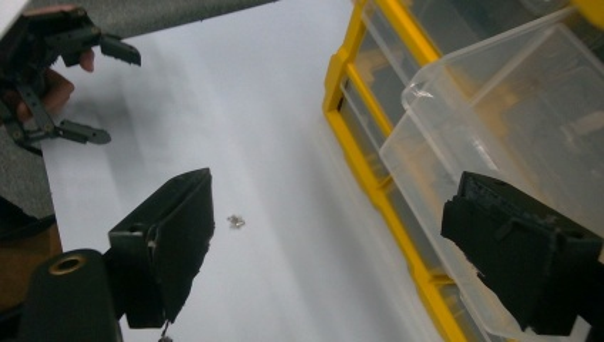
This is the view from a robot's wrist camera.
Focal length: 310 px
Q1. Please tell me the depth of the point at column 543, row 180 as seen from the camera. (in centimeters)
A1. 17.1

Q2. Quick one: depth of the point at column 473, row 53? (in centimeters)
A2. 12.1

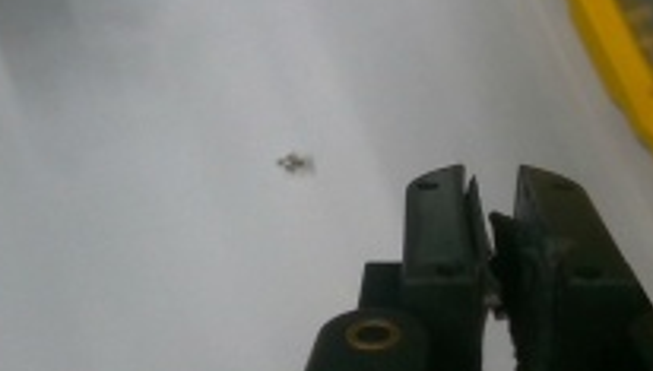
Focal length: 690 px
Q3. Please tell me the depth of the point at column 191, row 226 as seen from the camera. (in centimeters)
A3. 35.3

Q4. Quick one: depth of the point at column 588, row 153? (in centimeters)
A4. 34.1

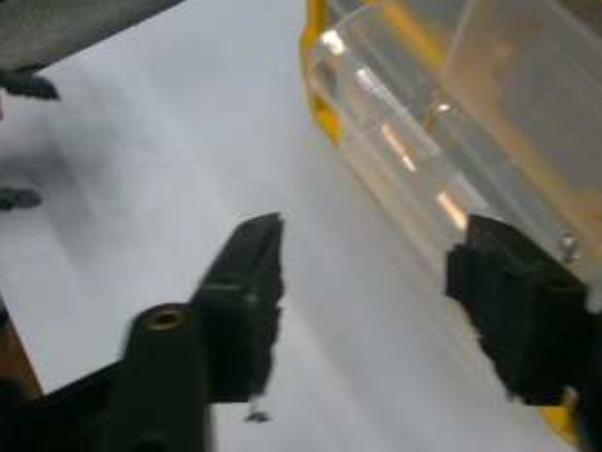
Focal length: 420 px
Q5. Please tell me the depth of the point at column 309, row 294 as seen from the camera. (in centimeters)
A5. 39.8

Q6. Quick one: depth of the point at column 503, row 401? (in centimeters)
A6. 35.8

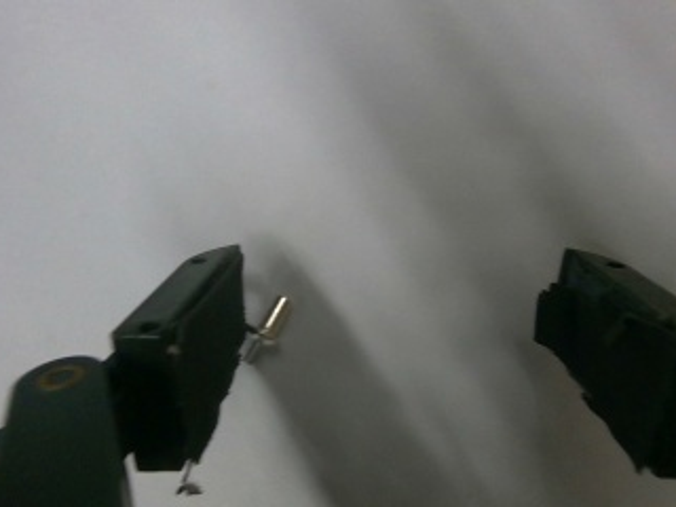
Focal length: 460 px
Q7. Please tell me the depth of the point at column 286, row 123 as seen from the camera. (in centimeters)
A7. 11.8

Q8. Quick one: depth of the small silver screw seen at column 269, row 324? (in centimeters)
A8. 11.2

